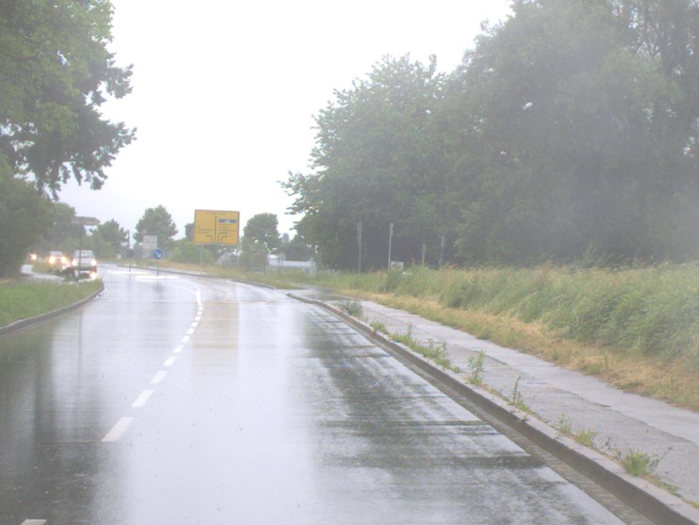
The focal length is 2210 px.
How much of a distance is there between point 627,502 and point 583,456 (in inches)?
91.8

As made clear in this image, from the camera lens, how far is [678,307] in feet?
104

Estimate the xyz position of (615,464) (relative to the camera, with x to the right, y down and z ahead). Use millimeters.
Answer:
(1935, 1460, 16019)

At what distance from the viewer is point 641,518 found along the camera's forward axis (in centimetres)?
1377

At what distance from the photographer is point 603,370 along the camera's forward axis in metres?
29.2

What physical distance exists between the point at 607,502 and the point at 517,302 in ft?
118

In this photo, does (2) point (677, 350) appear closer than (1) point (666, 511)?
No

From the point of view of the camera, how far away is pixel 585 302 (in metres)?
42.7

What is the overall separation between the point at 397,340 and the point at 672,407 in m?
18.8

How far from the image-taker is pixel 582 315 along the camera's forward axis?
40484mm

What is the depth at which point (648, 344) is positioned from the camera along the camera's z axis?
30411 millimetres

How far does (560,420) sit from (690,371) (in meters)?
7.40

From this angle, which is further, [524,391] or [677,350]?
[677,350]

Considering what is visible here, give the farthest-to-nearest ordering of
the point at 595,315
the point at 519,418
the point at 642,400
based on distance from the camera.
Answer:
the point at 595,315 > the point at 642,400 > the point at 519,418

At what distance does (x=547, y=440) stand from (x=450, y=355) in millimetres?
13718

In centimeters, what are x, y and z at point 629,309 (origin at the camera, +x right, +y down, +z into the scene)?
(447, 74, 3525)

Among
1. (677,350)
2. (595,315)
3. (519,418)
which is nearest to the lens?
(519,418)

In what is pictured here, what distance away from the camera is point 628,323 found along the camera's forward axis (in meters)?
35.0

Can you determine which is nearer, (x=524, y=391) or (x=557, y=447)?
(x=557, y=447)

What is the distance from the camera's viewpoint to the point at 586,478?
15962 mm

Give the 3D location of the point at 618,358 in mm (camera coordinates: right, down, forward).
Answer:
(3738, 1332, 30652)

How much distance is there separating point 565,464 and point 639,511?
11.7ft

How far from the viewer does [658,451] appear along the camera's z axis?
1728 centimetres
